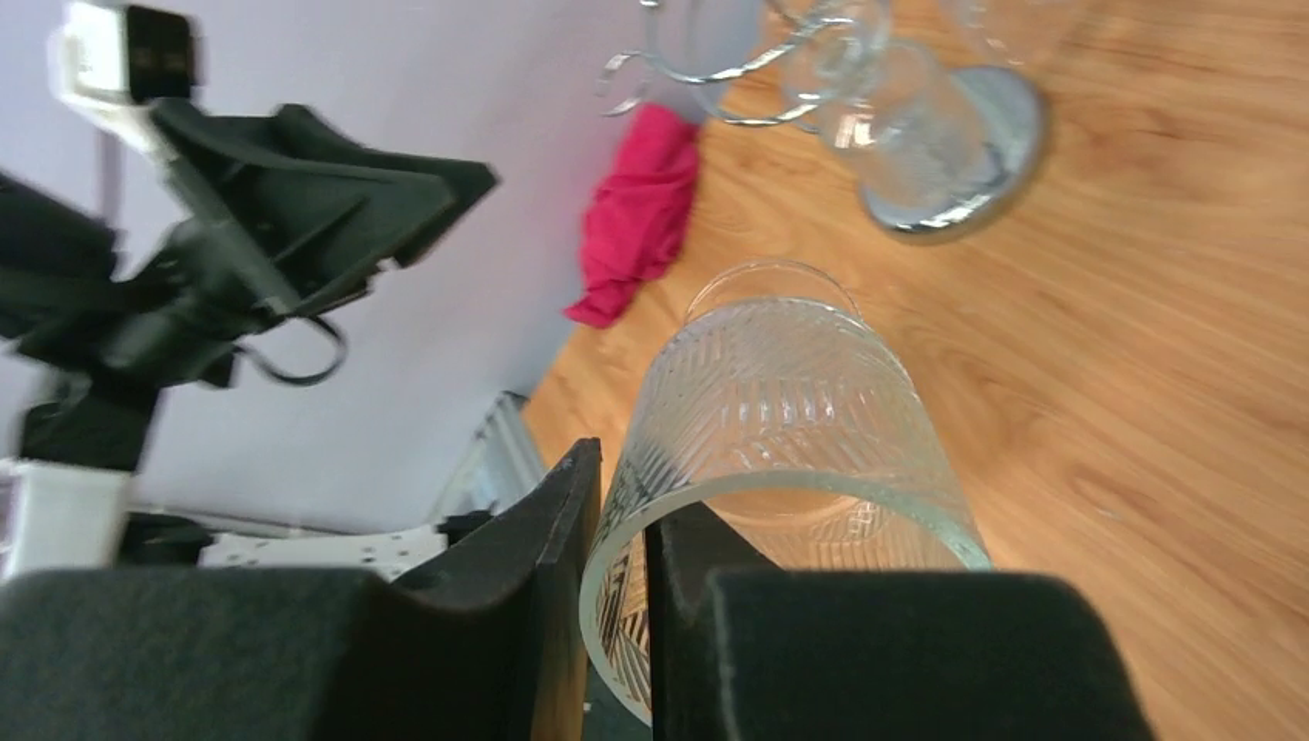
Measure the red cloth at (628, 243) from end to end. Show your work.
True size ≈ 26.3 cm
Opposite edges: (605, 326), (668, 108)
Apparent size = √((668 - 605)² + (326 - 108)²) = 227 px
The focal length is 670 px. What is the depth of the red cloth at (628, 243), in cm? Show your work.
Depth = focal length · true size / apparent size = 670 · 26.3 / 227 = 77.6 cm
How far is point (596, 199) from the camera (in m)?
0.814
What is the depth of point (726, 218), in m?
0.707
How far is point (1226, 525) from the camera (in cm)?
34.1
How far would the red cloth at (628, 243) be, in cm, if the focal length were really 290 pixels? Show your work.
Depth = focal length · true size / apparent size = 290 · 26.3 / 227 = 33.6 cm
